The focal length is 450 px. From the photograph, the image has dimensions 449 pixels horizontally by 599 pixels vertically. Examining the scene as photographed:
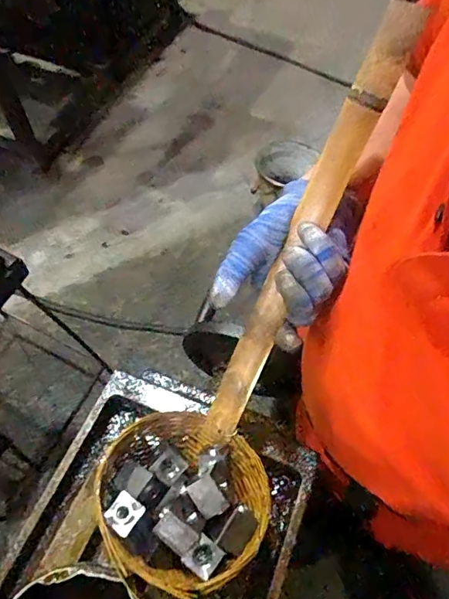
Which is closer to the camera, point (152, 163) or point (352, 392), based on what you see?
point (352, 392)

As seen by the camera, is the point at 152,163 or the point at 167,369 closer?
the point at 167,369

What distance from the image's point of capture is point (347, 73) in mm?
2467

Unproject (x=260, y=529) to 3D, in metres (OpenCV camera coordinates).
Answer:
(0.029, 0.185, 0.356)

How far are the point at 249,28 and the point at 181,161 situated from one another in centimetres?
96.7

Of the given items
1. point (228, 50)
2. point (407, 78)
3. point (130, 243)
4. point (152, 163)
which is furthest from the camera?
point (228, 50)

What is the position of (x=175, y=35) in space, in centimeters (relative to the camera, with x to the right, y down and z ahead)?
(-25.6, -136.5, 238.5)

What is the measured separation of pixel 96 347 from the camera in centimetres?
143.9

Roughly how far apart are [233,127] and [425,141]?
1954 millimetres

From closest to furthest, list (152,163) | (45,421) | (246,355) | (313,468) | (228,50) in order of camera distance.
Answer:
(246,355) < (313,468) < (45,421) < (152,163) < (228,50)

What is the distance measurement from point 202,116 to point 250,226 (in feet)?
6.248

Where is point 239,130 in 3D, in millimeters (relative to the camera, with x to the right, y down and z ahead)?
(68, -774, 2090)

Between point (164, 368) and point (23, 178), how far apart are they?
1.007 metres

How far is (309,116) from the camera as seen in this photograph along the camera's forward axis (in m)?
2.139

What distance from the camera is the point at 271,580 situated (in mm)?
411

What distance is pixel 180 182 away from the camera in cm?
182.1

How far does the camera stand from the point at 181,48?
7.713ft

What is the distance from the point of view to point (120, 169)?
6.220ft

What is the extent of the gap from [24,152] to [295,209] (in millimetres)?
1881

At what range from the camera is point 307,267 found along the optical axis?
13.37 inches

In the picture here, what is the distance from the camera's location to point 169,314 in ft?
5.028

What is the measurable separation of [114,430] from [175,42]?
94.79 inches

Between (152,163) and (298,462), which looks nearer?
(298,462)
